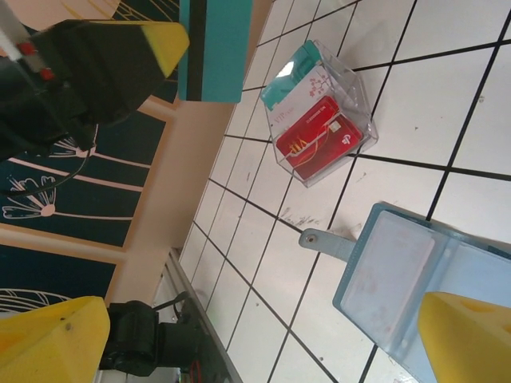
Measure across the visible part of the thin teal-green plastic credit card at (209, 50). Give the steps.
Physical span ~ 4.5 cm
Edges: (187, 50), (247, 51)
Apparent span = sqrt((247 - 187)**2 + (51 - 50)**2) = 60 px
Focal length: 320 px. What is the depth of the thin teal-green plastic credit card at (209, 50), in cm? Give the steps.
Depth = focal length * physical span / apparent span = 320 * 4.5 / 60 = 24.0 cm
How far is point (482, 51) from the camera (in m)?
0.24
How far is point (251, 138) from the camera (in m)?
0.56
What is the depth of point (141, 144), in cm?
69.0
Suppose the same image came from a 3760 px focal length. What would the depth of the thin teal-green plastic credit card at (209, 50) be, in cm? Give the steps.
Depth = focal length * physical span / apparent span = 3760 * 4.5 / 60 = 282.0 cm
